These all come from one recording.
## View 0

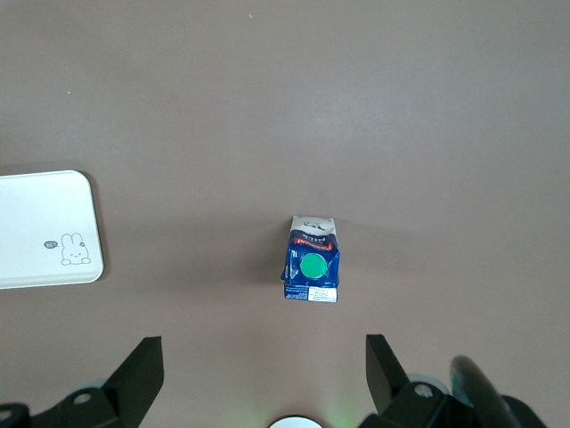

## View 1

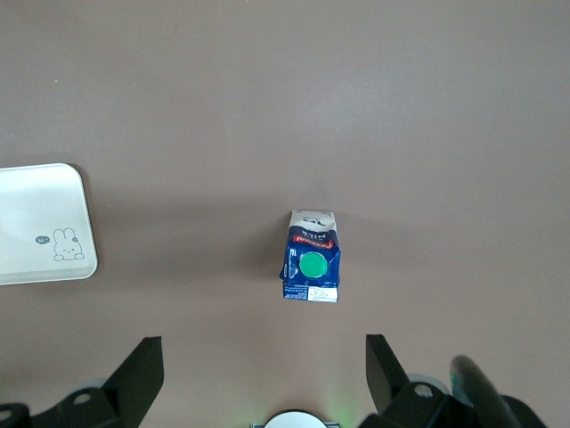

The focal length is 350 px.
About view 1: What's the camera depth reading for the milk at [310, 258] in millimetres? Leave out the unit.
433
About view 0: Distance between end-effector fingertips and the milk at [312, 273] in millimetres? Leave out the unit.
290
